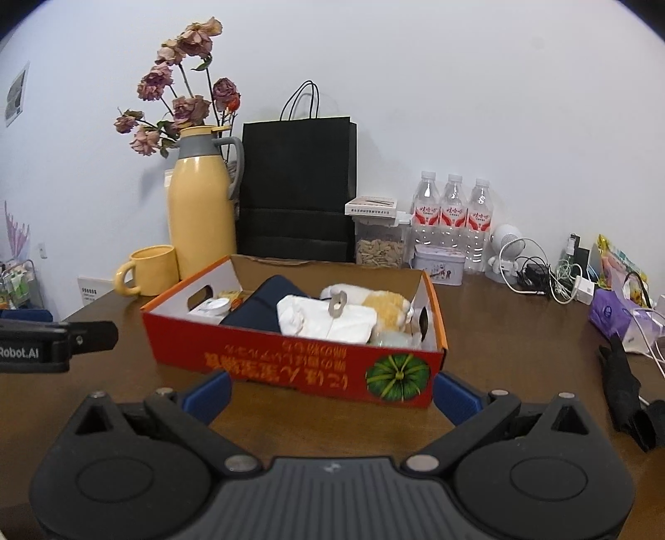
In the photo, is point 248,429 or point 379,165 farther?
point 379,165

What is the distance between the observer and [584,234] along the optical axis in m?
0.593

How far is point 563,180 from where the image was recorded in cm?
56.0

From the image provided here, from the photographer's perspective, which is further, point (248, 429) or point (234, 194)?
point (234, 194)

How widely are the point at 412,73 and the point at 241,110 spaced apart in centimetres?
43.4

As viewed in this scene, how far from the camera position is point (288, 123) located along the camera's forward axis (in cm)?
57.0

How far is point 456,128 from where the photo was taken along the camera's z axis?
1.918 ft

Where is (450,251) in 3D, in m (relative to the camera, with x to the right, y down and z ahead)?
(0.244, -0.098, 0.604)

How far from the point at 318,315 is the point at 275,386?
0.088m

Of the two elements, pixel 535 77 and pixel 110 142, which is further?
pixel 110 142

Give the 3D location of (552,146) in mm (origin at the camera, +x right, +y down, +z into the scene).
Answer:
(530, -369, 535)

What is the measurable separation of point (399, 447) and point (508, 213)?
2.069ft

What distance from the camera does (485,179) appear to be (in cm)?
61.6

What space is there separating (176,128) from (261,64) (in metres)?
0.297

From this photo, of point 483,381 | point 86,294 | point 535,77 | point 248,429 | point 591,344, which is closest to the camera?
point 248,429

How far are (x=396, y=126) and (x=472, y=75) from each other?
236mm

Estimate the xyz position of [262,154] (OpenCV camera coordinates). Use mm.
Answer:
(-153, -314, 608)

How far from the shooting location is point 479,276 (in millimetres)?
658

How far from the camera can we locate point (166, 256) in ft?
1.670

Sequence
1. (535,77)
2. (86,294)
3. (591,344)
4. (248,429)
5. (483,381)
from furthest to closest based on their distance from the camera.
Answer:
(86,294)
(535,77)
(591,344)
(483,381)
(248,429)

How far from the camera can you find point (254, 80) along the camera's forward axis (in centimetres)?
62.5

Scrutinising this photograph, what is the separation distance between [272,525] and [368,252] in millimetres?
598

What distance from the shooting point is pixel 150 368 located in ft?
1.046
